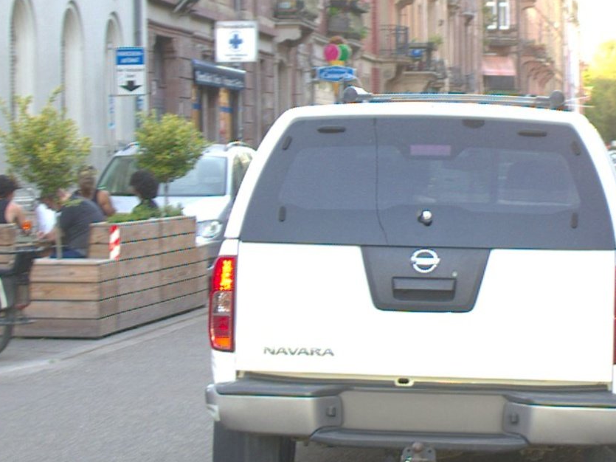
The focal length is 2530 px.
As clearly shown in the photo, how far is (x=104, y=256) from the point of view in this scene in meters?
20.5

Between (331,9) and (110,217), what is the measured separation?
3608 cm

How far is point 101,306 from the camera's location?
803 inches

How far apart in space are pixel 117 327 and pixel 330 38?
128 feet

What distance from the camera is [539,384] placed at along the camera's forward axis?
9.70 m

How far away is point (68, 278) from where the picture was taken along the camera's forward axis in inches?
804

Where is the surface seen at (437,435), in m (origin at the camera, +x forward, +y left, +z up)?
(9.75, -0.50, -0.78)

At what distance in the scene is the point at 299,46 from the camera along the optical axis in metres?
57.6

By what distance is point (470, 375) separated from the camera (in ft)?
31.9

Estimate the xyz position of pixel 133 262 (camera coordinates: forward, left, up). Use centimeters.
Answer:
(2098, 145, -26)

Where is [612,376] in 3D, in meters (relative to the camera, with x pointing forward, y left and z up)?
(9.64, -1.16, -0.55)

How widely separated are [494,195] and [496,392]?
5.24 ft

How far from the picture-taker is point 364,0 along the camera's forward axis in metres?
66.1

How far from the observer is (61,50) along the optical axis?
116ft

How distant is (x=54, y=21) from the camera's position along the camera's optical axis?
3521 centimetres
